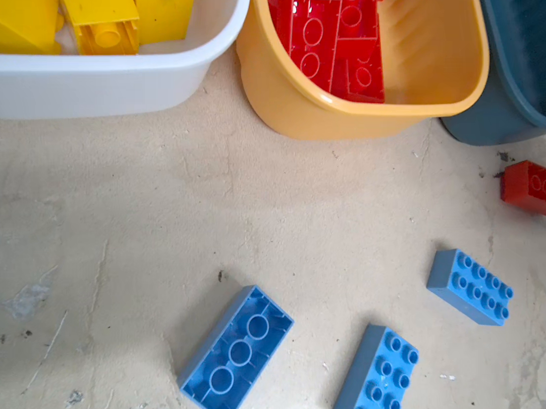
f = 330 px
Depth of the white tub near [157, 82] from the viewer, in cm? About 14.9 cm.
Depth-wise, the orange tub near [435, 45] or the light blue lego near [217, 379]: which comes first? The light blue lego is closer to the camera.
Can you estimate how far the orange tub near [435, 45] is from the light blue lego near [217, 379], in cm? approx 26.3 cm
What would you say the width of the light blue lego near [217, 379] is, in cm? About 3.4 cm, judging by the image.
